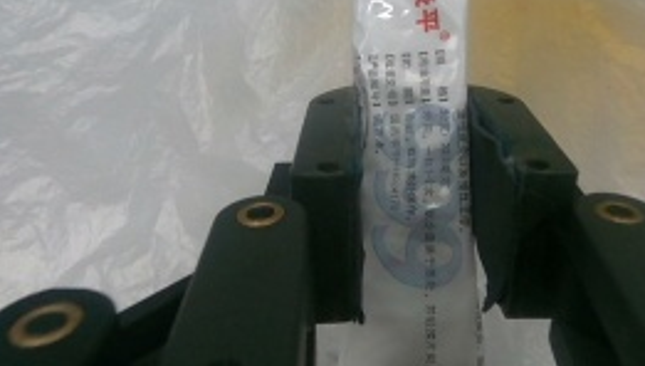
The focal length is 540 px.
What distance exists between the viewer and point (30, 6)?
0.177 m

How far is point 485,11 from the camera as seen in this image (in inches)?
6.79

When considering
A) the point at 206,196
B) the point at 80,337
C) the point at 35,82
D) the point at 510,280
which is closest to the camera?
the point at 80,337

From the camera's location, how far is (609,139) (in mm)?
142

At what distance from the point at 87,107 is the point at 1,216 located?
0.035 meters

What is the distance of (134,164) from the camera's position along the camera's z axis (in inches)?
5.60

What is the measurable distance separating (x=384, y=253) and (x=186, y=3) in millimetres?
121

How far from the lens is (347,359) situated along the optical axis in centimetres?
8.9

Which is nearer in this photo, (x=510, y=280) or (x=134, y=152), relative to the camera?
(x=510, y=280)

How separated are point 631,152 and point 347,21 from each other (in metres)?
0.094

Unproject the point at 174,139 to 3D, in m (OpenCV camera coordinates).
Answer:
(-0.038, -0.012, 0.146)

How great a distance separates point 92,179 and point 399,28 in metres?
0.091

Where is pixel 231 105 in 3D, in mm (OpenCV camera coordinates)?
(-25, -22, 152)

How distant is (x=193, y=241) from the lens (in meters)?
0.131

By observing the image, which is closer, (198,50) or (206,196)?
(206,196)

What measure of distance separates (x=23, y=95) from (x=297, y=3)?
0.274 ft

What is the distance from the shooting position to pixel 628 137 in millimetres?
142

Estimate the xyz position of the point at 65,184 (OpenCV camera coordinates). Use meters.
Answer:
(-0.063, 0.000, 0.140)

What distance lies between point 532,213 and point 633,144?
3.38 inches

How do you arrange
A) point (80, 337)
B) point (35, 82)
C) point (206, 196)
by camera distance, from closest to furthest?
point (80, 337), point (206, 196), point (35, 82)

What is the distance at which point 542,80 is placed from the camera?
0.509ft

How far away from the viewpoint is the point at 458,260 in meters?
0.092

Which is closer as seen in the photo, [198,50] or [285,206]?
[285,206]
